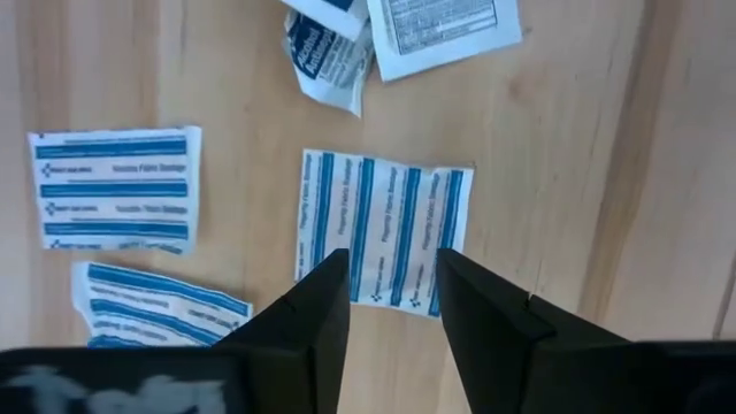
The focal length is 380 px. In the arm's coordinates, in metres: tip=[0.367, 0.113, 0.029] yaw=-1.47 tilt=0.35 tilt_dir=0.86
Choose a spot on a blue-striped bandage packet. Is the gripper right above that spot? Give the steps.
Blue-striped bandage packet: at (382, 207)
Going straight down, the gripper lands at: (417, 245)
Offset right in the picture: about -0.014 m
Offset up in the picture: about 0.014 m
Picture right, in the arm's axes = (cos(yaw), sin(yaw)) = (cos(-1.47), sin(-1.47)) = (0.101, -0.995)
Picture up, in the arm's axes = (-sin(yaw), cos(yaw)) = (0.995, 0.101)
Move = offset right * picture right + offset up * picture up = -0.014 * (0.101, -0.995) + 0.014 * (0.995, 0.101) = (0.013, 0.015) m
Goal = tip + move = (0.367, 0.113) + (0.013, 0.015) = (0.380, 0.128) m
Distance to move = sqrt(0.013^2 + 0.015^2) = 0.01985 m
Lined up (within 0.02 m)? 0.01985 < 0.02, so yes
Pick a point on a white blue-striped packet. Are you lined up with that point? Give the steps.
White blue-striped packet: at (144, 309)
Going straight down, the gripper lands at: (417, 245)
Offset right in the picture: about -0.124 m
Offset up in the picture: about -0.036 m
Picture right, in the arm's axes = (cos(yaw), sin(yaw)) = (cos(-1.47), sin(-1.47)) = (0.101, -0.995)
Picture up, in the arm's axes = (-sin(yaw), cos(yaw)) = (0.995, 0.101)
Move = offset right * picture right + offset up * picture up = -0.124 * (0.101, -0.995) + (-0.036) * (0.995, 0.101) = (-0.048, 0.120) m
Goal = tip + move = (0.367, 0.113) + (-0.048, 0.120) = (0.319, 0.233) m
Distance to move = sqrt((-0.048)^2 + 0.120^2) = 0.129 m
Lined up (within 0.02 m)? 0.129 >= 0.02, so no
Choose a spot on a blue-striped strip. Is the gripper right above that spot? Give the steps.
Blue-striped strip: at (415, 173)
Going straight down, the gripper lands at: (417, 245)
Offset right in the picture: about -0.001 m
Offset up in the picture: about 0.028 m
Picture right, in the arm's axes = (cos(yaw), sin(yaw)) = (cos(-1.47), sin(-1.47)) = (0.101, -0.995)
Picture up, in the arm's axes = (-sin(yaw), cos(yaw)) = (0.995, 0.101)
Move = offset right * picture right + offset up * picture up = -0.001 * (0.101, -0.995) + 0.028 * (0.995, 0.101) = (0.028, 0.004) m
Goal = tip + move = (0.367, 0.113) + (0.028, 0.004) = (0.395, 0.117) m
Distance to move = sqrt(0.028^2 + 0.004^2) = 0.028 m
Lined up (within 0.02 m)? 0.028 >= 0.02, so no
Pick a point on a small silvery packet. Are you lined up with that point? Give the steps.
Small silvery packet: at (330, 59)
Going straight down, the gripper lands at: (417, 245)
Offset right in the picture: about -0.032 m
Offset up in the picture: about 0.070 m
Picture right, in the arm's axes = (cos(yaw), sin(yaw)) = (cos(-1.47), sin(-1.47)) = (0.101, -0.995)
Picture up, in the arm's axes = (-sin(yaw), cos(yaw)) = (0.995, 0.101)
Move = offset right * picture right + offset up * picture up = -0.032 * (0.101, -0.995) + 0.070 * (0.995, 0.101) = (0.066, 0.039) m
Goal = tip + move = (0.367, 0.113) + (0.066, 0.039) = (0.433, 0.152) m
Distance to move = sqrt(0.066^2 + 0.039^2) = 0.077 m
Lined up (within 0.02 m)? 0.077 >= 0.02, so no
